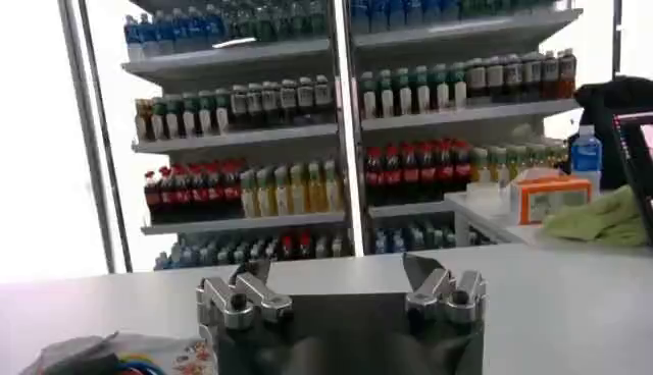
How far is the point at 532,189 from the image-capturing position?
75.1 cm

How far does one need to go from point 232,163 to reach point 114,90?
110.9cm

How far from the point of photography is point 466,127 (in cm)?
165.4

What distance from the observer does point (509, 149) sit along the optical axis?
135.3 centimetres

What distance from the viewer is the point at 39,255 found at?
2.244 m

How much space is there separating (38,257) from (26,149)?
0.719 metres

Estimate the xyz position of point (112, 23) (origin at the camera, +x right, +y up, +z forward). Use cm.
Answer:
(-130.4, 101.9, 200.3)

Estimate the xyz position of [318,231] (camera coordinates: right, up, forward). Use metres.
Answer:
(-0.054, -0.175, 1.573)

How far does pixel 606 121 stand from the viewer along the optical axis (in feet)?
3.386

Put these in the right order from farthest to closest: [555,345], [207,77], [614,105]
[207,77], [614,105], [555,345]

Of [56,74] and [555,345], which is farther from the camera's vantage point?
[56,74]

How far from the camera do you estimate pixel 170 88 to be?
5.728 feet

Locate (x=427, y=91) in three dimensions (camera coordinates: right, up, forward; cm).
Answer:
(39.1, 41.6, 136.4)

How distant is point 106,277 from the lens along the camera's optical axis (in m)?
0.680

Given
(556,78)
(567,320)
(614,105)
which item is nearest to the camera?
(567,320)

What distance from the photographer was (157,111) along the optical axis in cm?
146.0

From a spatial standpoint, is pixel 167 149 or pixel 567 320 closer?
pixel 567 320

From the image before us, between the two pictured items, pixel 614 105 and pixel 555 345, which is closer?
pixel 555 345

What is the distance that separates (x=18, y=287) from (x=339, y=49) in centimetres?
110.9

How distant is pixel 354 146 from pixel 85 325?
0.958 m

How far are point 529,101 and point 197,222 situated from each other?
1464 mm

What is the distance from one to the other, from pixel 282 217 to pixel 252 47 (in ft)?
2.338

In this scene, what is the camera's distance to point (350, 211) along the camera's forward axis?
4.289ft
